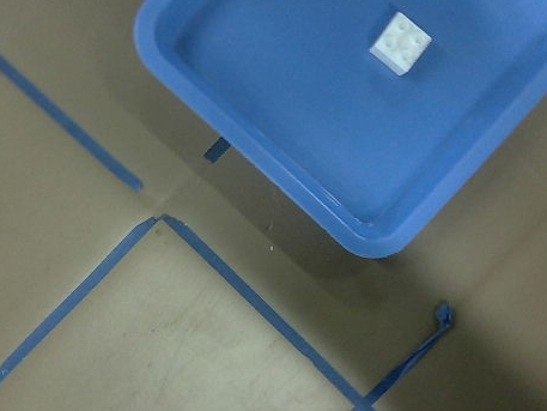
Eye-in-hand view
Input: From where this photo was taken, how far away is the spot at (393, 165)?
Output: about 46.0cm
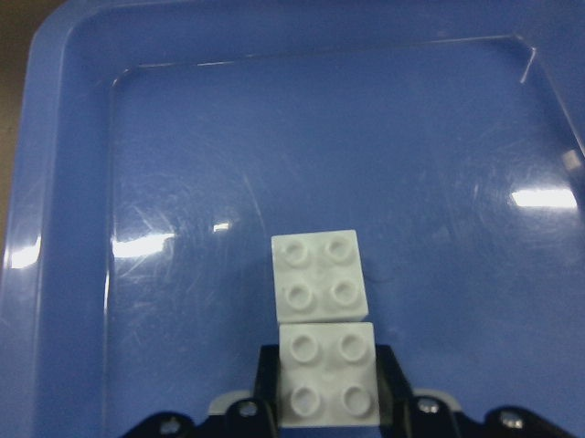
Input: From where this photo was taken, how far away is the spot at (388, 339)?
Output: about 16.4cm
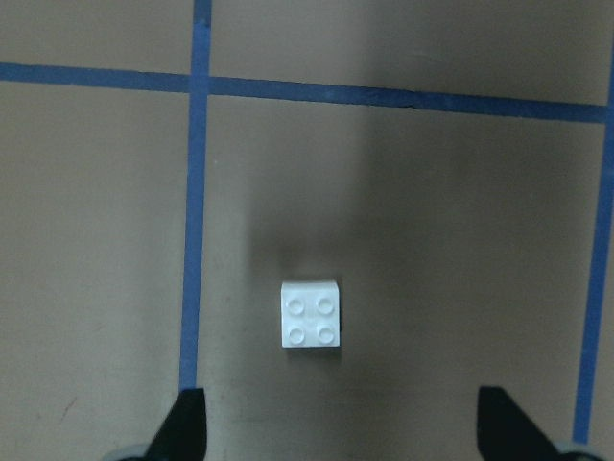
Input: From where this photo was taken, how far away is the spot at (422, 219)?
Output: about 25.7cm
